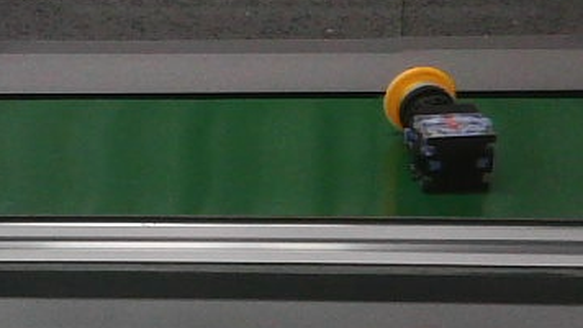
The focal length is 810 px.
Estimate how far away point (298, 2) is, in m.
0.649
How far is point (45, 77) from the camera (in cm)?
69.6
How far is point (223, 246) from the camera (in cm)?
36.6
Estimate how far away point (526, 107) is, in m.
0.466
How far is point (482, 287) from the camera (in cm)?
42.3
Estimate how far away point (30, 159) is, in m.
0.415
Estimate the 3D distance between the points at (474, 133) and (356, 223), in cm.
7.0
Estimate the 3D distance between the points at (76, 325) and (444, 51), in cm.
40.6
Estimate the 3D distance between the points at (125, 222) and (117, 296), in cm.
7.6
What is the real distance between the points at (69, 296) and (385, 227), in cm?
17.6
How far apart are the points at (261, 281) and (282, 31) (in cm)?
29.1
